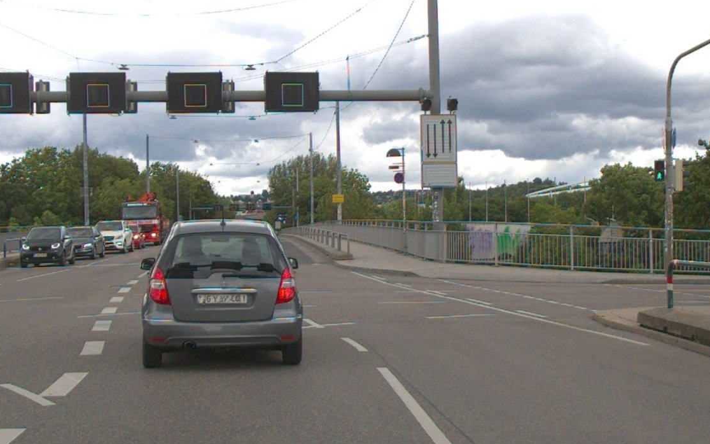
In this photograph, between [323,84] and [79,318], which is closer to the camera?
[79,318]

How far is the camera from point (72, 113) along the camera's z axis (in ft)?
115

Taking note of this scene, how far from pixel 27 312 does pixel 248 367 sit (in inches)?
364

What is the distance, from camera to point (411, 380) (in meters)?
10.2

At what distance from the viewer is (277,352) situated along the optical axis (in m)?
11.0

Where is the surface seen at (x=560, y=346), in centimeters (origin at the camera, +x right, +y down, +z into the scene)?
(260, 151, 1298)

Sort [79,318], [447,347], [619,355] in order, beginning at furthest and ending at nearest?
[79,318], [447,347], [619,355]

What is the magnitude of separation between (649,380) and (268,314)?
3.90 meters

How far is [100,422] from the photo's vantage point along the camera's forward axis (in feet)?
27.2

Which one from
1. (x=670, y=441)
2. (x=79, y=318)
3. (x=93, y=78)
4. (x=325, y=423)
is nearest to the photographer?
(x=670, y=441)

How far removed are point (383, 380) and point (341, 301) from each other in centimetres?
1066

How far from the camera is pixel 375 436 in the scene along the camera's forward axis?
298 inches

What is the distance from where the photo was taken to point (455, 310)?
728 inches

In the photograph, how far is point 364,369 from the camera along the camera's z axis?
11049 mm

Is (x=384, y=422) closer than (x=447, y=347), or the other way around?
(x=384, y=422)

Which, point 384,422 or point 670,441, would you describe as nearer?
point 670,441

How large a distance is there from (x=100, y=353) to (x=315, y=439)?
5.86 m

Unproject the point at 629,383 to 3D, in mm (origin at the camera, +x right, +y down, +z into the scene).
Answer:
(2674, 1500, 9970)

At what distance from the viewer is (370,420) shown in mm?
8131

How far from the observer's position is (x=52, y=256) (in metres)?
40.6

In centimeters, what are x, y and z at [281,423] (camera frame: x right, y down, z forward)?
(-58, 151, 806)

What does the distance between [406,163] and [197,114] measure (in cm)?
907

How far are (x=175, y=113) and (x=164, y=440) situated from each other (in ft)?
94.0
